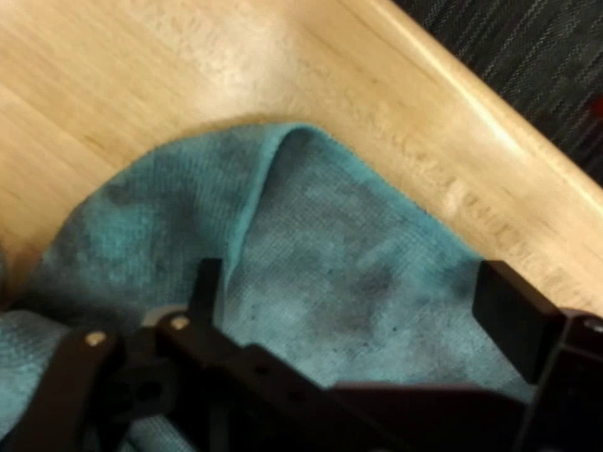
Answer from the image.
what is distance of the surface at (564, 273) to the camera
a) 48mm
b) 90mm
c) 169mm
c)
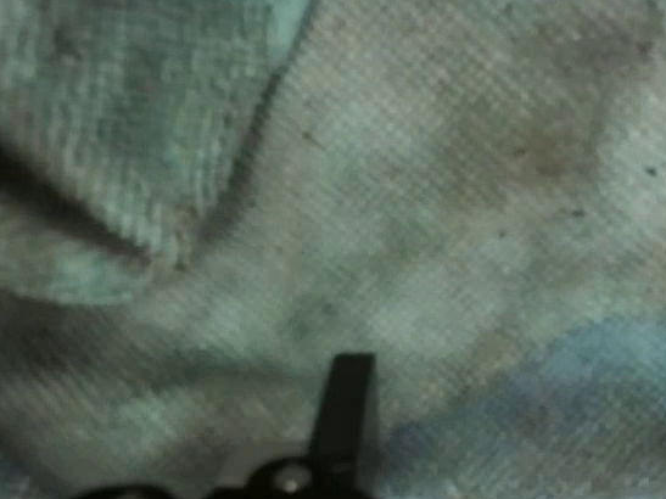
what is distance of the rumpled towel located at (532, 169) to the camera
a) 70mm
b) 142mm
b)
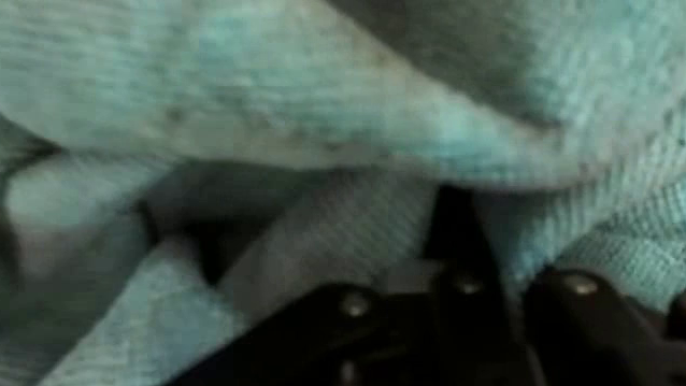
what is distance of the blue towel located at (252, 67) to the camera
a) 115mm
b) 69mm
a)
